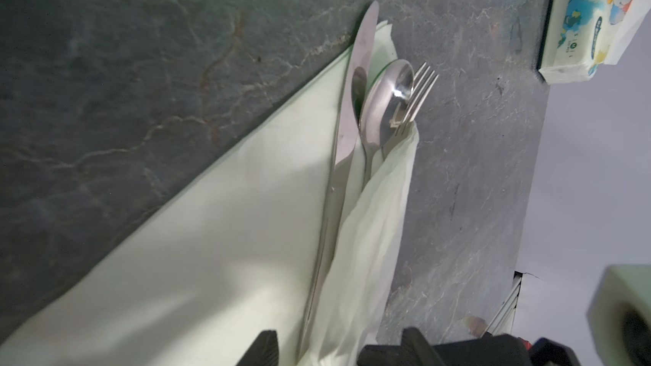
Can you tell me if the knife seen at 356,75 is right or left of the napkin seen at 127,353 in this shot?
right
In the photo, is the napkin seen at 127,353 right or left of the spoon seen at 389,91?
left
with the napkin seen at 127,353 as reference, is the spoon seen at 389,91 up or down in the image
up
Imagine the robot picked up the knife seen at 356,75 and placed it at the napkin seen at 127,353. Would it have moved the object closer to the camera or farther from the camera?
closer
Which is true of the spoon seen at 389,91 compared with the napkin seen at 127,353: it is farther from the camera, or it is closer to the camera?
farther
